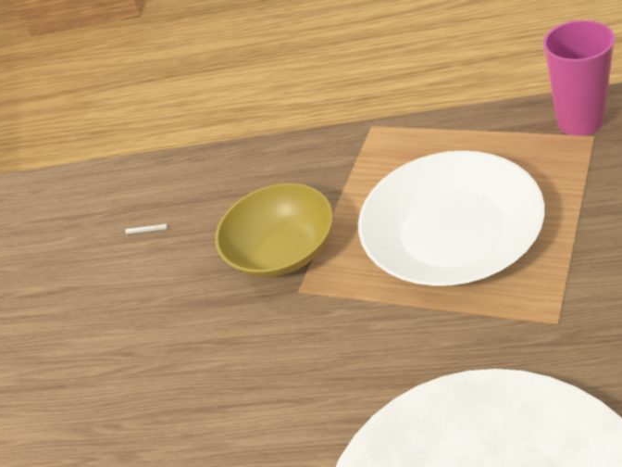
Prompt: What distance is there between the cup at (x=579, y=77) and the surface at (x=260, y=193) in centimeters? Leave out the unit.
Response: 34.7

Prompt: When you look at this picture and think about how far things are from the camera, which would you say is nearer, the surface at (x=383, y=82) or the bowl at (x=274, y=230)?
Response: bowl at (x=274, y=230)

Prompt: Say the depth of the plate at (x=451, y=218). (Unit: centimeters) Leave out the unit.
Response: 84.5

Prompt: Is the separation between the cup at (x=579, y=77) and the camera under 60 cm?
Response: Nope

Prompt: Depth of the surface at (x=79, y=93) from the viewer in centimeters? Leave out the unit.
Response: 240.3

Prompt: What's the z-distance of the surface at (x=555, y=88) from the camera in centimeters? Leave out the unit.
Response: 85.5

Prompt: What's the depth of the surface at (x=575, y=48) in this frame in centimeters? Leave out the unit.
Response: 87.0

